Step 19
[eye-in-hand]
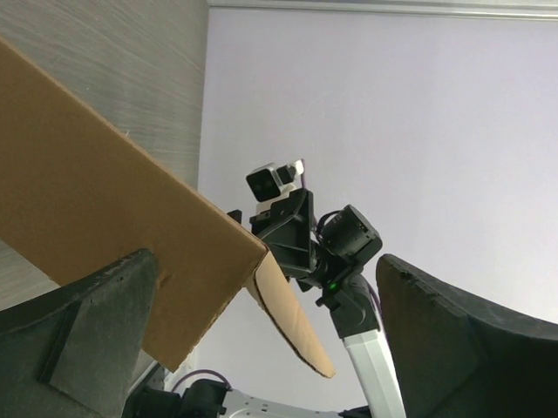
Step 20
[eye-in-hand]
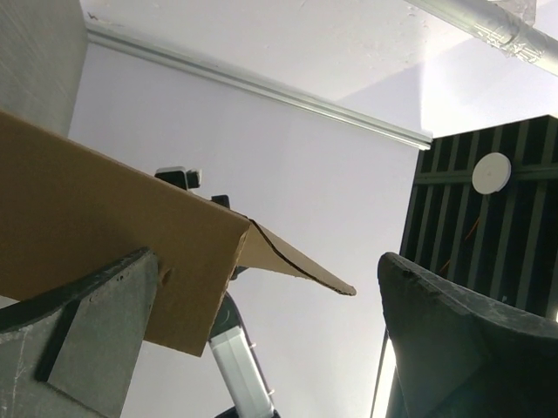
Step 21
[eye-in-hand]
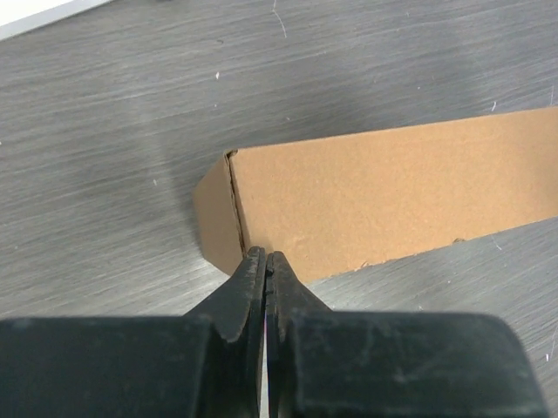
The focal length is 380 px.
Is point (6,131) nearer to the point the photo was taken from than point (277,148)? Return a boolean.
False
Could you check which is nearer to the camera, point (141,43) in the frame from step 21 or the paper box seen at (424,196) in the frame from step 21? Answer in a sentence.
The paper box seen at (424,196) in the frame from step 21 is closer.
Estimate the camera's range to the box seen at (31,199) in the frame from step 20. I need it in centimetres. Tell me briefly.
About 12.5 centimetres.
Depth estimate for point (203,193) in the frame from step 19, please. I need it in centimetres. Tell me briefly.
About 87.3 centimetres.
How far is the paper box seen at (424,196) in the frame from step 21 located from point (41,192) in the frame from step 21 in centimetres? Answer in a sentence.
I get 28.3 centimetres.
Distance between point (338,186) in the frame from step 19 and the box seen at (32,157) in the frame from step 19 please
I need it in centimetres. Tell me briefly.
Approximately 73.9 centimetres.
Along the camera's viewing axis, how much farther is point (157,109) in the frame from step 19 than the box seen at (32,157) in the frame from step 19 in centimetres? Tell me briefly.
Around 46.1 centimetres deeper.
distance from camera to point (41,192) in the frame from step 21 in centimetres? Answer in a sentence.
The camera is 29.5 centimetres from point (41,192) in the frame from step 21.
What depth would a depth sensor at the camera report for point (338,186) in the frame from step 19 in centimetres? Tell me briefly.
Somewhere near 84.3 centimetres.
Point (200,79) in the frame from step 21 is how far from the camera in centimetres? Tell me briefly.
Estimated at 33.8 centimetres.
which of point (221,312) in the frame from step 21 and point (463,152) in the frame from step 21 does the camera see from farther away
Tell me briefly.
Point (463,152) in the frame from step 21, by depth.
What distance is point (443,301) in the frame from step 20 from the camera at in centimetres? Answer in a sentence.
I'd say 9.3 centimetres.
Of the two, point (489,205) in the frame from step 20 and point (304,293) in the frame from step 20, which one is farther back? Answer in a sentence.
It's point (489,205) in the frame from step 20.
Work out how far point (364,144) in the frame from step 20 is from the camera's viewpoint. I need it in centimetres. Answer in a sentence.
That's 103.2 centimetres.
